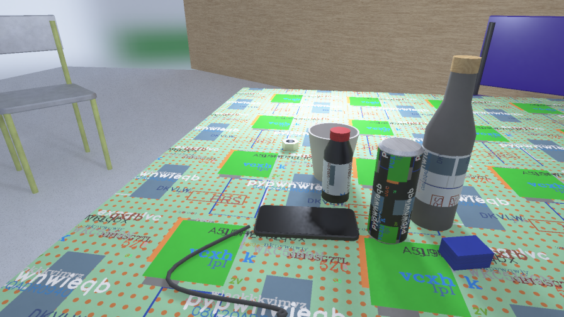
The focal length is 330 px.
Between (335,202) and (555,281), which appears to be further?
(335,202)

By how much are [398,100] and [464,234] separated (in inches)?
28.50

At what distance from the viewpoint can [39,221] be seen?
149.1 cm

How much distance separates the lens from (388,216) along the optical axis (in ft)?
1.343

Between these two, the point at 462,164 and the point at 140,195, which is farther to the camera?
the point at 140,195

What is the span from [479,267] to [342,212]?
182 mm

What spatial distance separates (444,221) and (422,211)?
0.030m

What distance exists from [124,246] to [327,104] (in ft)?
2.560

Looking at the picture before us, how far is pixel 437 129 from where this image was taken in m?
0.410

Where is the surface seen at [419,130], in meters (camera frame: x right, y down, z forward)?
(0.350, -0.071, 0.830)

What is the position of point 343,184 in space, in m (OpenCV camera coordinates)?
(0.096, 0.041, 0.507)

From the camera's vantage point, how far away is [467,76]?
38.2 cm

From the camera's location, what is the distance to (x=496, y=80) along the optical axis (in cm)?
166.6

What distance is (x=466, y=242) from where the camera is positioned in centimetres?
40.0

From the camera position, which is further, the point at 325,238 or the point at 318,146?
the point at 318,146

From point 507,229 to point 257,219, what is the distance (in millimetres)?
352

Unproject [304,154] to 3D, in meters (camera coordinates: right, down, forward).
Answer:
(0.048, -0.009, 0.695)

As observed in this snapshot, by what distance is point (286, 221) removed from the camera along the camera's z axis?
1.518ft

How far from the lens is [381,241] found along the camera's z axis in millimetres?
428

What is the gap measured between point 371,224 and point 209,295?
22.2 cm

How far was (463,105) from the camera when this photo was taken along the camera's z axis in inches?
15.52
